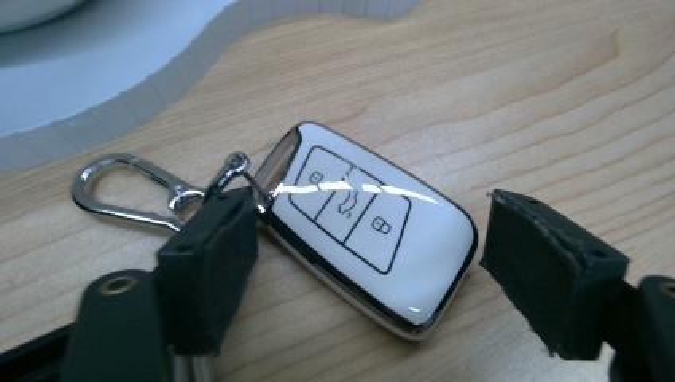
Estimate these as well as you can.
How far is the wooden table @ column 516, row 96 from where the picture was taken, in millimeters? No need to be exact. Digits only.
142
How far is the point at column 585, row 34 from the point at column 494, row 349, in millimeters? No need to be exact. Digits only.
155
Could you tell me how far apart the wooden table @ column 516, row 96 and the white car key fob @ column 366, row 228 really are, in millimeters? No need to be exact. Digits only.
94
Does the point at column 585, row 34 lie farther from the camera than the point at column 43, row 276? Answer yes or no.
Yes
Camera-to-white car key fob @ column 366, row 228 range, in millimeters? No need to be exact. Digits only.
97
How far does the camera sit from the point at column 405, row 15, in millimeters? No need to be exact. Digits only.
156
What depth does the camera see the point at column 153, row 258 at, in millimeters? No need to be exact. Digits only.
101
